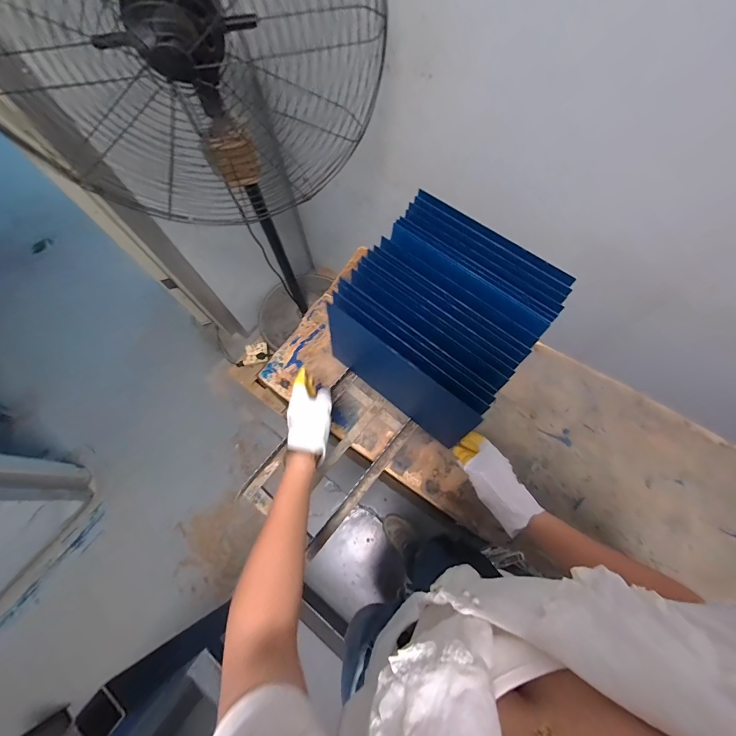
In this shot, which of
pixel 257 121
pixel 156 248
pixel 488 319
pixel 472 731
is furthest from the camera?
pixel 156 248

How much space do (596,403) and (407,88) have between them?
28.78 inches

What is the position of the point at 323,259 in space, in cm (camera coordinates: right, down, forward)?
(-20.5, -49.4, 156.9)

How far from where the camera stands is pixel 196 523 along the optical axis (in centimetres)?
129.6

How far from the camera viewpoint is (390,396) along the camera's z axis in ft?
2.159

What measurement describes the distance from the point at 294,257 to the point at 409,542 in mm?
1286

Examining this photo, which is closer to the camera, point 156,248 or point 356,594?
point 156,248

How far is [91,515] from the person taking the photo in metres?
1.373

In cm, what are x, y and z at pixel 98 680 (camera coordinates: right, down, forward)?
(-91.1, 105.7, 116.5)

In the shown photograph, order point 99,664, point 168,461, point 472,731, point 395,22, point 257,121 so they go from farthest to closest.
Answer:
point 168,461
point 99,664
point 257,121
point 395,22
point 472,731

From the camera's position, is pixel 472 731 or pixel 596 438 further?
pixel 596 438

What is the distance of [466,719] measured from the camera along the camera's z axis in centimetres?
18.2

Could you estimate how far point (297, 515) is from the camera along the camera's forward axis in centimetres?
40.8

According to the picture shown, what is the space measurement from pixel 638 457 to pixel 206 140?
41.56 inches

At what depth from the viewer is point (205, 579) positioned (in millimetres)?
1245

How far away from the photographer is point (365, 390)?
70.0 cm

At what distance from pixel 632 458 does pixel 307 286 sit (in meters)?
1.264

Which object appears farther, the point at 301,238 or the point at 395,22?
the point at 301,238

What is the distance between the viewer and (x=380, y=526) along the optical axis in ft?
4.267

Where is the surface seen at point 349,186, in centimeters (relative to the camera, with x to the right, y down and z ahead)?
(-5.4, -54.1, 102.8)

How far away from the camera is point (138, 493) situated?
146.6 centimetres

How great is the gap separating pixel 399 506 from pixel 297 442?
981mm

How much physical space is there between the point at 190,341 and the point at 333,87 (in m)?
1.861
